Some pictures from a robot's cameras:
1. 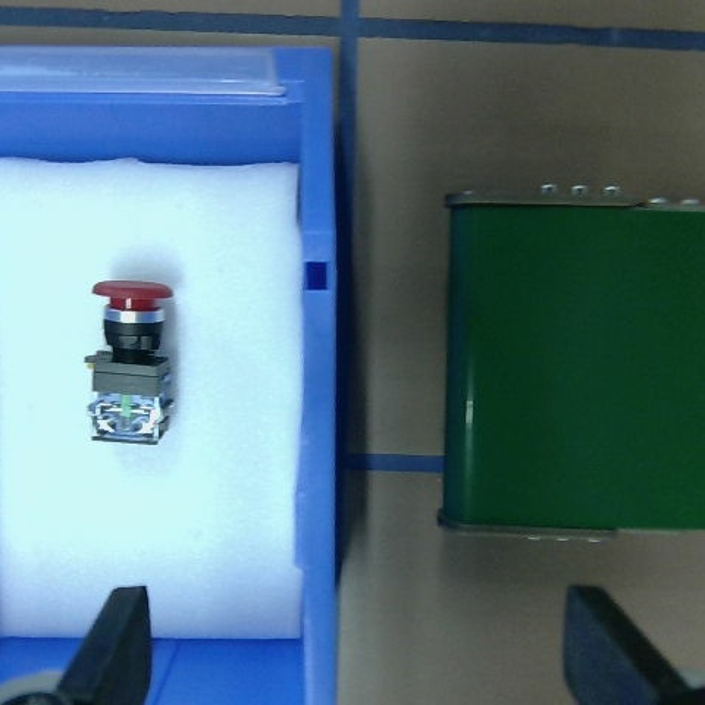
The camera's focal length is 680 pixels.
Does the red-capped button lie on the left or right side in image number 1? Left.
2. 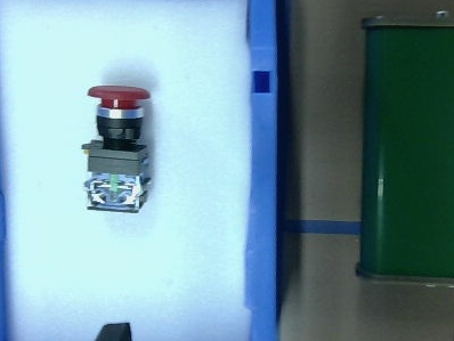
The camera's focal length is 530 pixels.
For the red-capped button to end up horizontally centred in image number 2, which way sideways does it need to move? Right.
